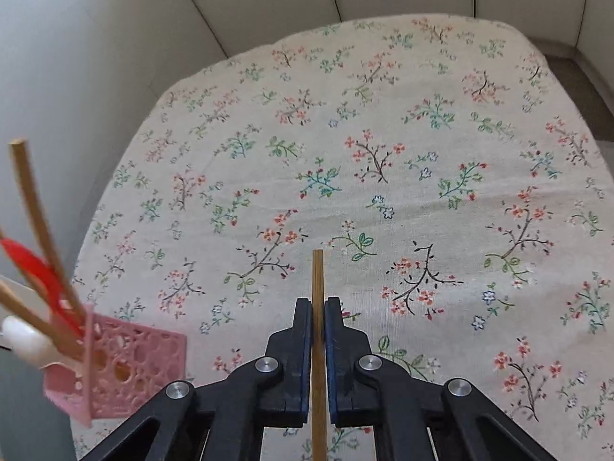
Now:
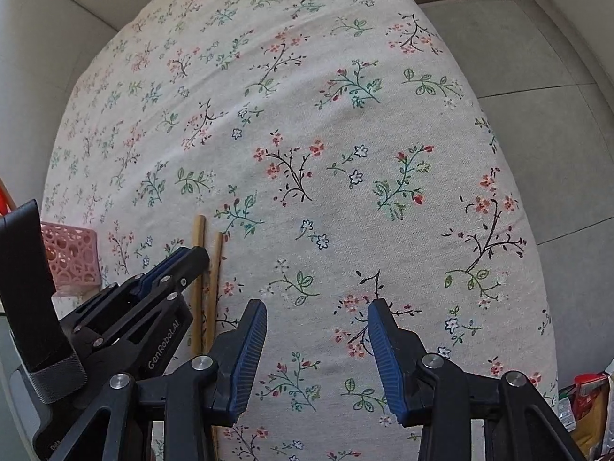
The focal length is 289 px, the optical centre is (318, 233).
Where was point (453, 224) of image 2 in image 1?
[610, 439]
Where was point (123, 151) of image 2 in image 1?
[258, 243]
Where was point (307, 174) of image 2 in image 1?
[540, 394]
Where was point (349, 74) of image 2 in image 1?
[589, 288]
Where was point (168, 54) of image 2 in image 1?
[347, 128]
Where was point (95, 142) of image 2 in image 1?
[199, 195]
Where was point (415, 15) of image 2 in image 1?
out of view
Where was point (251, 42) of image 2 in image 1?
[487, 184]
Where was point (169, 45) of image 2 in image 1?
[346, 113]
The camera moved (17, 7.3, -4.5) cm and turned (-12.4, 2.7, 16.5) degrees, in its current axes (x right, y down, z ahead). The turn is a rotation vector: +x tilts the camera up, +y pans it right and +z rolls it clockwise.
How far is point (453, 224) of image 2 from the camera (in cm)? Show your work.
Same point in image 1: (610, 439)
Lens distortion: too large to triangulate
Depth ~ 16.3 cm
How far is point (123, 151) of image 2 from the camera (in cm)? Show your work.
Same point in image 1: (258, 243)
Lens distortion: too large to triangulate
Depth ~ 27.9 cm
